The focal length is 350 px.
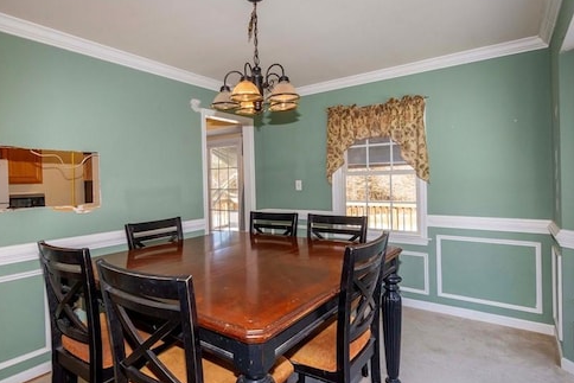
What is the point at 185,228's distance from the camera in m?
3.48

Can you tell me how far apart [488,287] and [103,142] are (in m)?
3.54

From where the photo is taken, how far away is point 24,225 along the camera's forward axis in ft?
7.34

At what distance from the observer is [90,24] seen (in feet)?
7.54

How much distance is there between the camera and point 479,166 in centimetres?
332

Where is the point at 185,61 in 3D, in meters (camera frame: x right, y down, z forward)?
(-0.94, -1.19, 3.11)

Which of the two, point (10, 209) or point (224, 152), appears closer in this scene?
point (10, 209)

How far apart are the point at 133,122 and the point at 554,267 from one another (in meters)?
3.59

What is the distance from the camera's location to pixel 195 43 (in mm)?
2723

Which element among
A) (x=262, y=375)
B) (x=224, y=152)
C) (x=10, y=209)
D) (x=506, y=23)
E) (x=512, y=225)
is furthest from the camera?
(x=224, y=152)

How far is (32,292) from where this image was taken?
227cm

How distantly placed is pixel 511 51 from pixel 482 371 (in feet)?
8.23

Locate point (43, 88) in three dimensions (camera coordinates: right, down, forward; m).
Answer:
(-1.75, -0.74, 2.34)

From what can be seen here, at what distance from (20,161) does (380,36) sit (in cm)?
302

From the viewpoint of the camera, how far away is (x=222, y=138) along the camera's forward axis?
17.4ft

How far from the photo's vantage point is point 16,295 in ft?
7.19

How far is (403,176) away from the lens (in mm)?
3714

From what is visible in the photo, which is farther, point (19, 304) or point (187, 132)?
point (187, 132)

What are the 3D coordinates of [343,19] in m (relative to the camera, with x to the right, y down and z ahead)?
(0.38, -1.19, 2.45)

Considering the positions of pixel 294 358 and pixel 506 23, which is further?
pixel 506 23

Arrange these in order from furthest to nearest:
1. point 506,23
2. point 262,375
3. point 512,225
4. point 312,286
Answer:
point 512,225
point 506,23
point 312,286
point 262,375

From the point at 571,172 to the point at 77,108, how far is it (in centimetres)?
347

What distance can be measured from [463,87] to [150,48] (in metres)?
2.78
